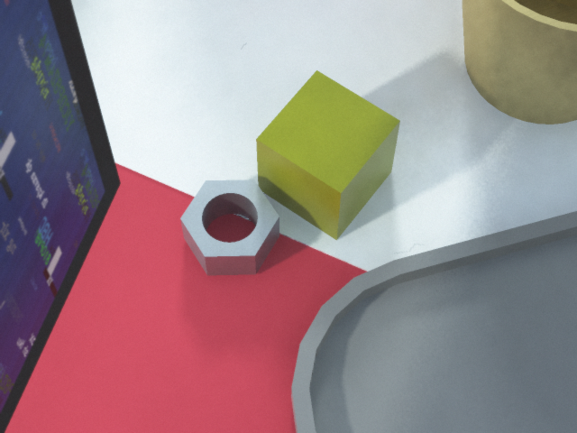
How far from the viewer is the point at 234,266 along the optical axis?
1.358 ft

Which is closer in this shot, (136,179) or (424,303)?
(424,303)

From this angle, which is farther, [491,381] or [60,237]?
[491,381]

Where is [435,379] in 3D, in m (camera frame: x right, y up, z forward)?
(0.053, -0.059, 0.399)

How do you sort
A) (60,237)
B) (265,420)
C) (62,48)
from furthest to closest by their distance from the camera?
(265,420), (60,237), (62,48)

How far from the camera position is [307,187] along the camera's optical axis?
0.41 metres

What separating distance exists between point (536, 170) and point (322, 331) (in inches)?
4.52

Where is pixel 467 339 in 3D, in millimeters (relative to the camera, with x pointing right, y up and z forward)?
(66, -45, 406)

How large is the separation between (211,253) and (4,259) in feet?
0.51

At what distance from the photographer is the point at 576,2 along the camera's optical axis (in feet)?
1.55

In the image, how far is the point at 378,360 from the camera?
402 millimetres

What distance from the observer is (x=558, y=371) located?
1.314 ft

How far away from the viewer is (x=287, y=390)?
40.1 cm

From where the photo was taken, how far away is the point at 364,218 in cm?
43.2

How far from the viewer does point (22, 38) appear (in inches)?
9.07

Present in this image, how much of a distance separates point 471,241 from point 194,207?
105 millimetres

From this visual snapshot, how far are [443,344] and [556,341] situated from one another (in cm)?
4.2

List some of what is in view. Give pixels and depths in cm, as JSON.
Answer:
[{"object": "nut", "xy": [225, 203], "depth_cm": 42.5}]
